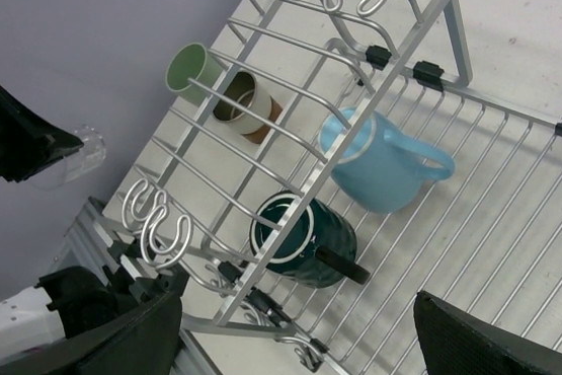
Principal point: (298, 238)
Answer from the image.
where's the light-blue mug relative to the fingertips? xyz in centimeters, axes x right, y up, z backward
(7.6, 7.8, -20.9)
